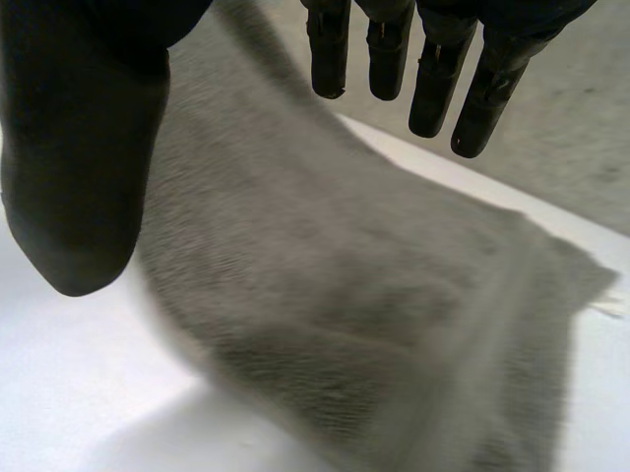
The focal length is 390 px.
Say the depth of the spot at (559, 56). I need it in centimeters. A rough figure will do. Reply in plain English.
From the viewpoint of this photo, the spot at (559, 56) is 56 cm away.
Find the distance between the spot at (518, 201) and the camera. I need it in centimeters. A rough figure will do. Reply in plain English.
In camera coordinates, the spot at (518, 201) has a depth of 58 cm.
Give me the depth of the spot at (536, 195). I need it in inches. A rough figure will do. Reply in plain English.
Looking through the camera, the spot at (536, 195) is about 24 in away.
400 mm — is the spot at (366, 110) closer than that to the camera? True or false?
False.
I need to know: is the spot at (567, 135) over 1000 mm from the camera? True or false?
False.
